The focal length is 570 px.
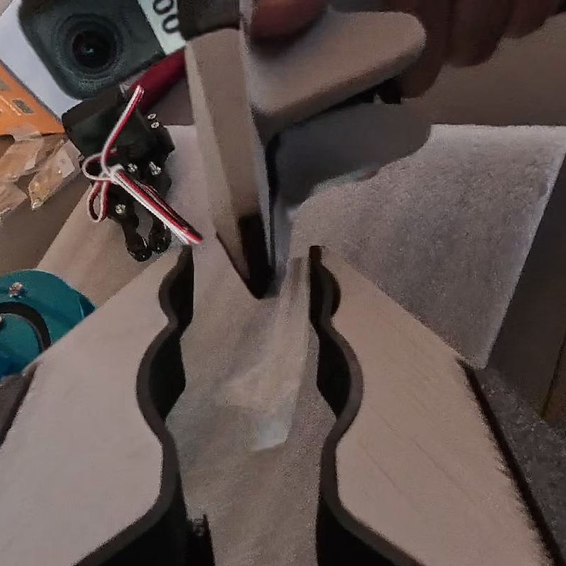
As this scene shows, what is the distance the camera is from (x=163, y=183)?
0.333 m

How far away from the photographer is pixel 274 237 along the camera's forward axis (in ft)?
0.475

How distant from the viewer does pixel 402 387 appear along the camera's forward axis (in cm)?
9.1

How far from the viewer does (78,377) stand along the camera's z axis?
0.296 feet

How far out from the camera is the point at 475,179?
24.4cm
